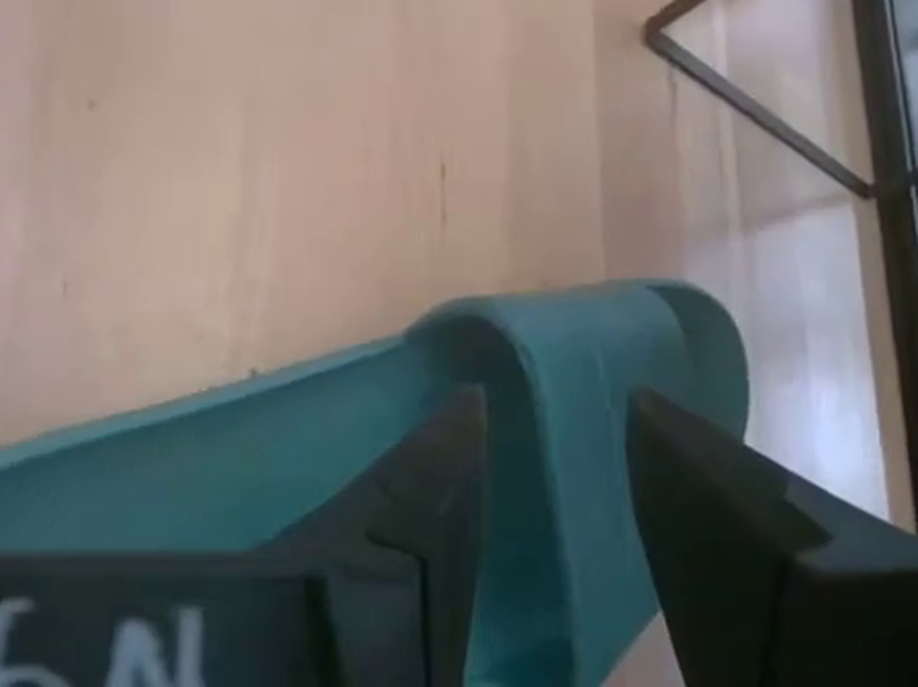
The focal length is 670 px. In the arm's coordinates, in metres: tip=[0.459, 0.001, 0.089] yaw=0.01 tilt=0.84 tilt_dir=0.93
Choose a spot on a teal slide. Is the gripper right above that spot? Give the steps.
Teal slide: at (195, 473)
Going straight down, the gripper lands at: (338, 458)
Gap right in the picture ≈ -0.042 m
Gap up in the picture ≈ -0.006 m
Picture right, in the arm's axes = (cos(yaw), sin(yaw)) = (cos(0.01), sin(0.01)) = (1.000, 0.010)
Picture up, in the arm's axes = (-sin(yaw), cos(yaw)) = (-0.010, 1.000)
Move = gap right × picture right + gap up × picture up = -0.042 × (1.000, 0.010) + (-0.006) × (-0.010, 1.000) = (-0.042, -0.006) m
Goal = tip + move = (0.459, 0.001) + (-0.042, -0.006) = (0.417, -0.005) m
Distance to move = √((-0.042)² + (-0.006)²) = 0.042 m
Lined up (within 0.02 m)? 0.042 ≥ 0.02, so no
